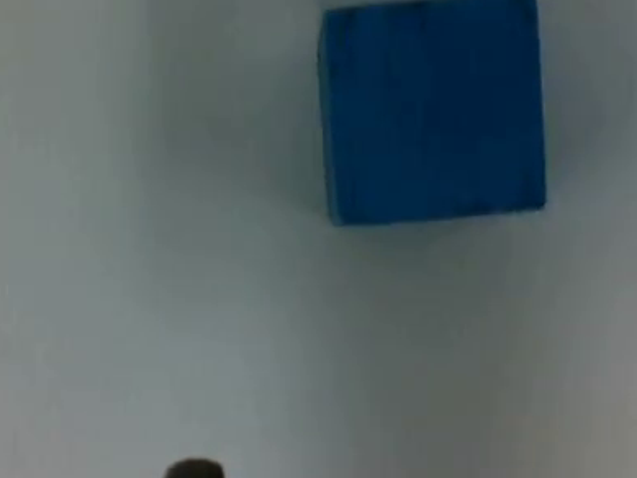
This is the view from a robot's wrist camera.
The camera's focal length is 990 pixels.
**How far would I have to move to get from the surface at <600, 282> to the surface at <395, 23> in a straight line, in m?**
0.101 metres

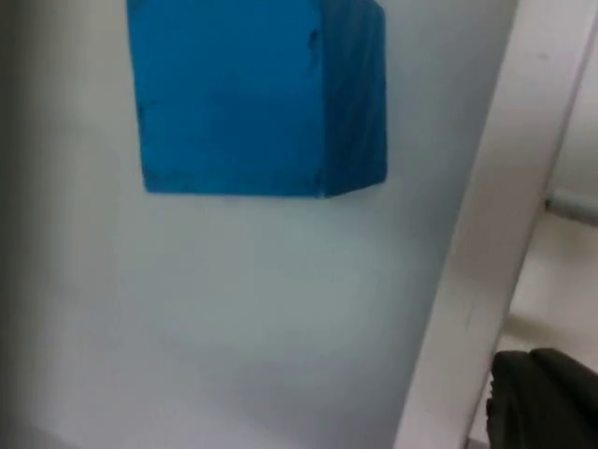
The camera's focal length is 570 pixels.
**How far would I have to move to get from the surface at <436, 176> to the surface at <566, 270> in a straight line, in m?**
0.044 metres

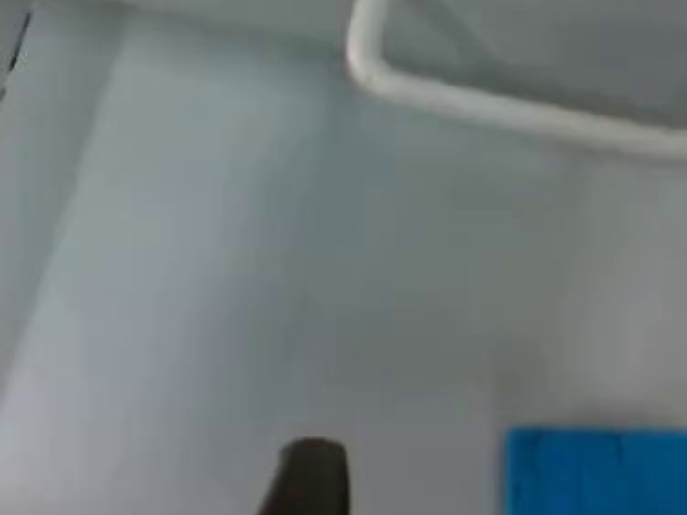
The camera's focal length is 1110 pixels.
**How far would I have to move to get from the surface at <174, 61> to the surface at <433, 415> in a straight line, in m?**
0.124 metres

